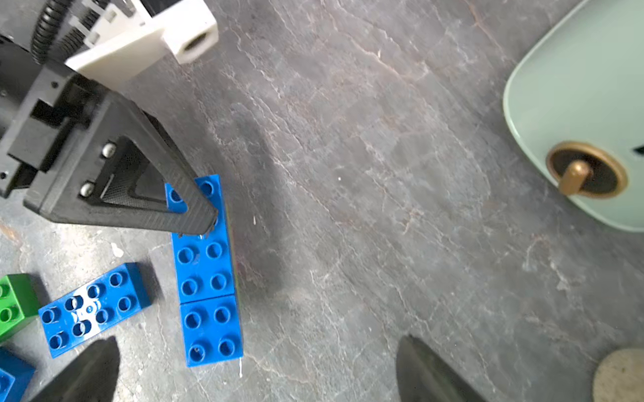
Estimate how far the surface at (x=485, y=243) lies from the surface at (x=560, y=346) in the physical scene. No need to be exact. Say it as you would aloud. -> Seventy-five millimetres.
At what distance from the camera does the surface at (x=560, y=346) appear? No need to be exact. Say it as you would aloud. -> Two hundred seventy-one millimetres.
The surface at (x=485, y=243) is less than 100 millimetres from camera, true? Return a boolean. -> False
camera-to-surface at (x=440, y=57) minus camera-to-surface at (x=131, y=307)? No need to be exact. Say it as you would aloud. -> Eighty-six millimetres.
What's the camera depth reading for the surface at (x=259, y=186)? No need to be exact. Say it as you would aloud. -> Two hundred fifty-four millimetres.
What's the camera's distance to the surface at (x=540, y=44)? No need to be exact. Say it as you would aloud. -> Two hundred eighty-one millimetres.
